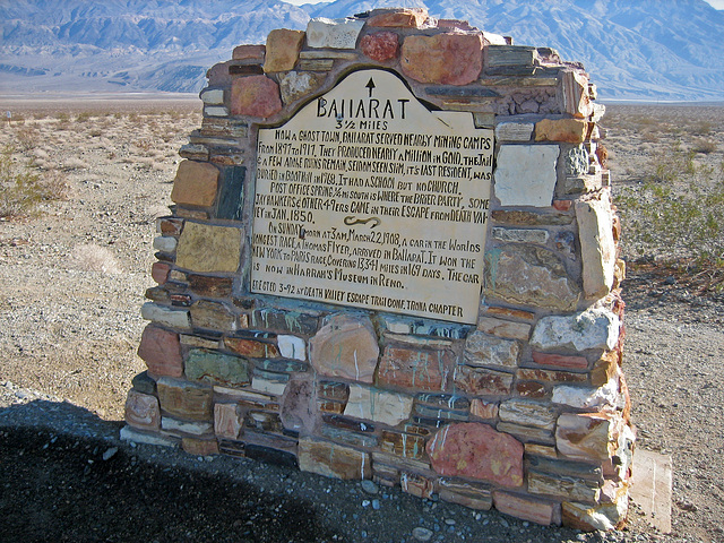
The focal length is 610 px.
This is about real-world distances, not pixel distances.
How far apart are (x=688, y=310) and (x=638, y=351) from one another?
1.41 metres

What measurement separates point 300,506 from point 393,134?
192cm

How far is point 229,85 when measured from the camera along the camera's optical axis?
3.26 meters

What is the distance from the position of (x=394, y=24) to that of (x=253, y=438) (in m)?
2.30

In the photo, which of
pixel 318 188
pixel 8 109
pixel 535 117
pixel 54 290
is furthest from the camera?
pixel 8 109

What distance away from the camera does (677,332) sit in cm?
553

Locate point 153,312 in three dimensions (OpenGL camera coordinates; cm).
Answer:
(-120, -24, -347)

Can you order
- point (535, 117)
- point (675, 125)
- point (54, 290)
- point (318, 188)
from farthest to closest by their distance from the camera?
point (675, 125) → point (54, 290) → point (318, 188) → point (535, 117)

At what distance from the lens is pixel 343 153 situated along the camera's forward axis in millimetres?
3080

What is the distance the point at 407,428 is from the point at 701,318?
4158mm

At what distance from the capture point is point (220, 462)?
11.3 ft

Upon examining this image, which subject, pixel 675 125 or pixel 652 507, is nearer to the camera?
pixel 652 507

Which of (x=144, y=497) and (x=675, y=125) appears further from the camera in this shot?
(x=675, y=125)

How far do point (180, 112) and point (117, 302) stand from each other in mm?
34671

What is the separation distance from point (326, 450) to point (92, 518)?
1205 mm

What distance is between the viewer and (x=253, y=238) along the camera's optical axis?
3.31 meters

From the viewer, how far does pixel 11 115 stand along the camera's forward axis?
2852 cm

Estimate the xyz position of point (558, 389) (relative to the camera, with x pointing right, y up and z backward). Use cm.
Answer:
(89, -53, -274)

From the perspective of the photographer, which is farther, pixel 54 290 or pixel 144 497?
pixel 54 290

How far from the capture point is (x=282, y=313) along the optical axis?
321cm

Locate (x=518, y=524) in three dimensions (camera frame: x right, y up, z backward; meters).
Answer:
(0.74, -1.20, -2.88)

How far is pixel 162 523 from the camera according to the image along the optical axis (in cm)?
299

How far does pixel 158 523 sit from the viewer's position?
9.80ft
